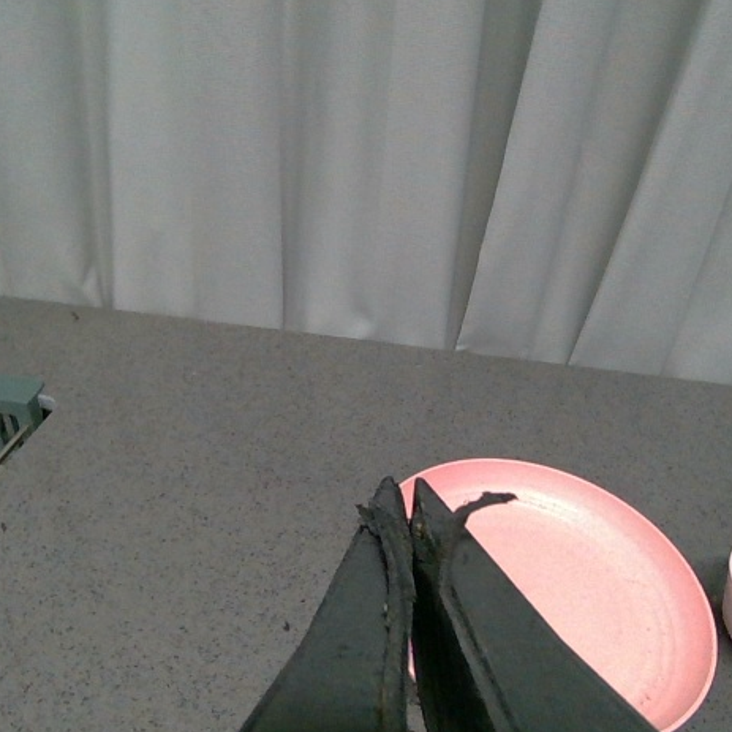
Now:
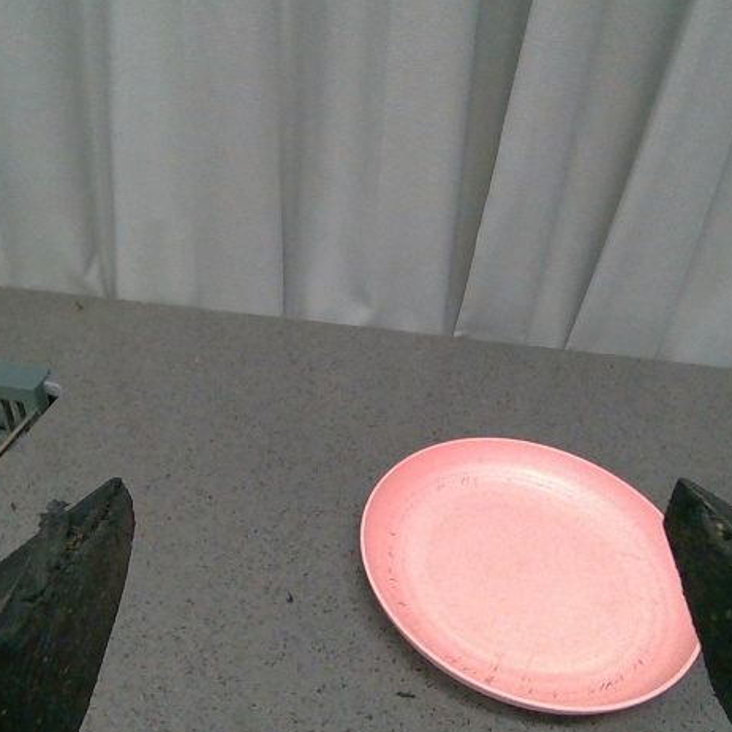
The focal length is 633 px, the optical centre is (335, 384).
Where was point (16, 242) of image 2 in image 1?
[12, 251]
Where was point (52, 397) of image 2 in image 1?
[46, 411]
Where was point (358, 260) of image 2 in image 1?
[359, 272]
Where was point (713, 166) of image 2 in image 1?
[721, 182]
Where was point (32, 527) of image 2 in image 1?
[22, 548]
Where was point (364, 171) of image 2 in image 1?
[366, 183]
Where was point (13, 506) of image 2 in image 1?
[3, 526]
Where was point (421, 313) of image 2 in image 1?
[422, 327]
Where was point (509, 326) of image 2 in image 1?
[512, 341]
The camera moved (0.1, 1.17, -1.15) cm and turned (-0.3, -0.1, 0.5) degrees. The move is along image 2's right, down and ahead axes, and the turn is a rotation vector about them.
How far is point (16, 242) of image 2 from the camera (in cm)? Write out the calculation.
Same point in image 1: (12, 251)
Lens distortion: small
With the camera's turn undone = (12, 251) rotated by (0.3, 0.1, -0.5) degrees = (12, 250)
Disparity in y = 250 - 242 = 8 px, too small to triangulate
Depth ~ 74.0 cm
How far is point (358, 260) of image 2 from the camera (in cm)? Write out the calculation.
Same point in image 1: (359, 272)
Lens distortion: small
With the camera's turn undone = (359, 272) rotated by (0.3, 0.1, -0.5) degrees = (359, 268)
Disparity in y = 268 - 260 = 8 px, too small to triangulate
Depth ~ 69.6 cm
